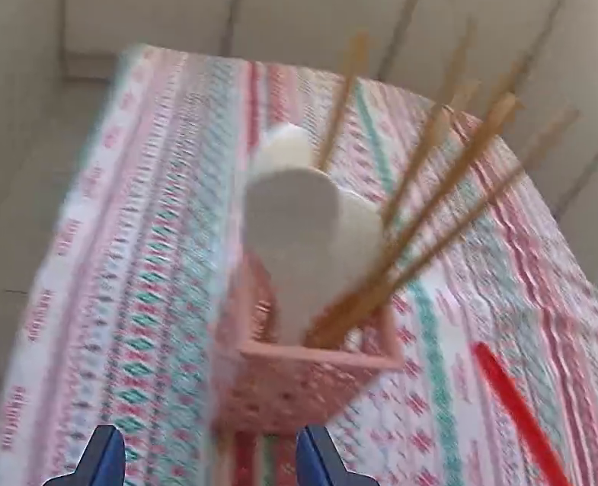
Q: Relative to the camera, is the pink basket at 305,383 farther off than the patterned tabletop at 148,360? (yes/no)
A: no
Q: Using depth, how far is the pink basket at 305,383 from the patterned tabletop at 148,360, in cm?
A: 11.2cm
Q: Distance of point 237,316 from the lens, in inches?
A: 8.0in
